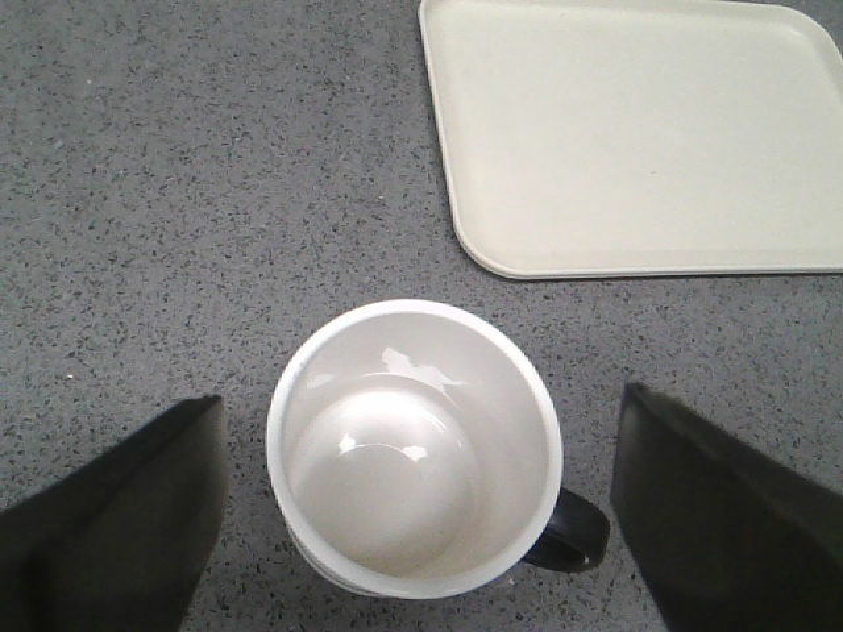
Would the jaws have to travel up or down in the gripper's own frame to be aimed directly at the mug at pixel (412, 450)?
Down.
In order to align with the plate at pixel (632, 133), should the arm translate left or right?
Right.
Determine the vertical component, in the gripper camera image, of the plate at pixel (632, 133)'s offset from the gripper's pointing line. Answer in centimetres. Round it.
Up: 2 centimetres.
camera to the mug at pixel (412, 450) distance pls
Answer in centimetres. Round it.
29 centimetres.
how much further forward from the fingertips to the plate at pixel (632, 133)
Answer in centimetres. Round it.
31 centimetres.
